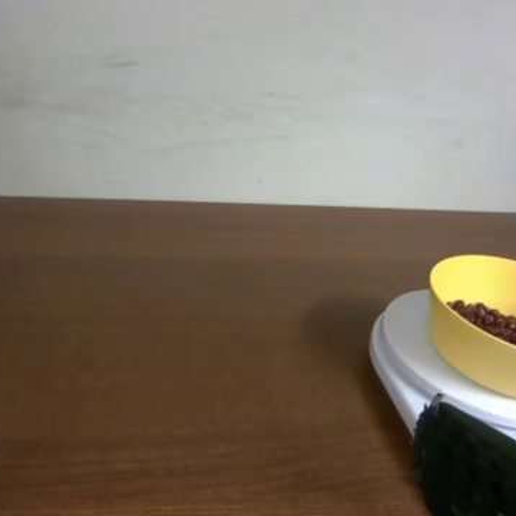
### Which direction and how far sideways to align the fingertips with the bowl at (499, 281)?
right by 22.2cm

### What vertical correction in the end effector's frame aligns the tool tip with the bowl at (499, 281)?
down by 9.8cm

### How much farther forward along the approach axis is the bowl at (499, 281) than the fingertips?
23.9cm

